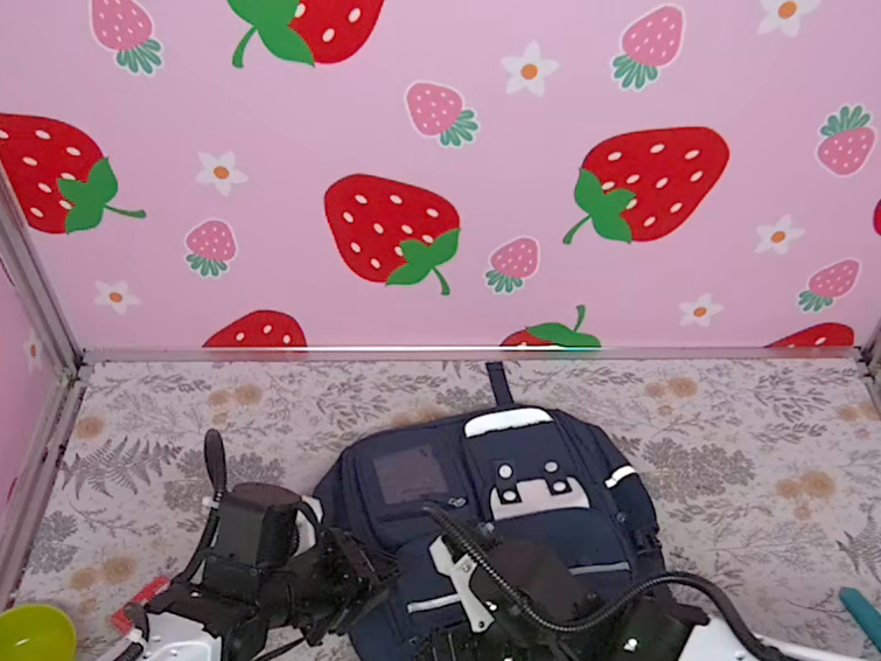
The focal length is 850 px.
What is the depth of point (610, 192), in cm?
108.3
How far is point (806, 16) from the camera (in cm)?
91.6
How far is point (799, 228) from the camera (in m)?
1.128
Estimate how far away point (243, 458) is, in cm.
112.3
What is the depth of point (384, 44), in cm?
94.1
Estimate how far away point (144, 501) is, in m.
1.080
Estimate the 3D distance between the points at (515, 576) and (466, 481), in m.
0.411
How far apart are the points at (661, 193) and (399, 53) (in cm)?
37.4
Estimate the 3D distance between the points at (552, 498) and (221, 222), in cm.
55.8
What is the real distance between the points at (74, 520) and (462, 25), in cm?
74.4
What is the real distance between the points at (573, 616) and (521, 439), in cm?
47.0
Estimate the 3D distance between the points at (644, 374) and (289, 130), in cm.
59.1
